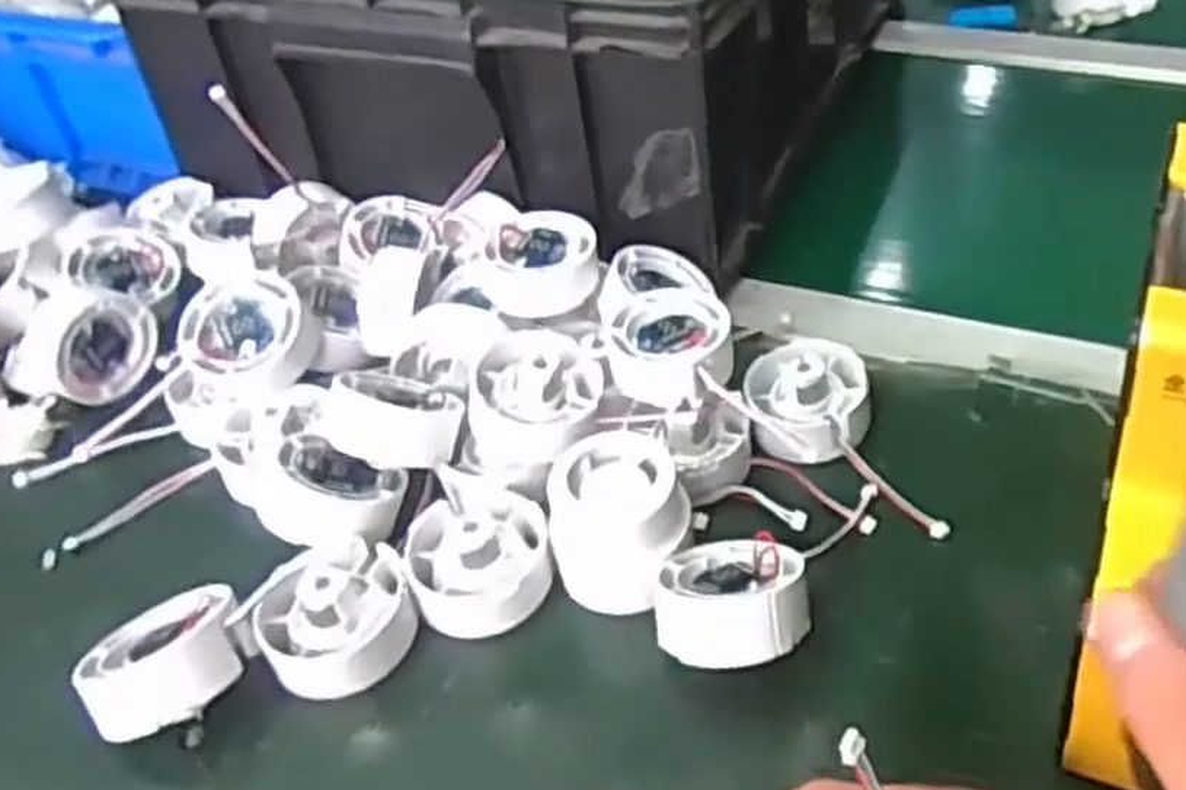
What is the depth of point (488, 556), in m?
0.424
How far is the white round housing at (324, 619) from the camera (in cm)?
41.7
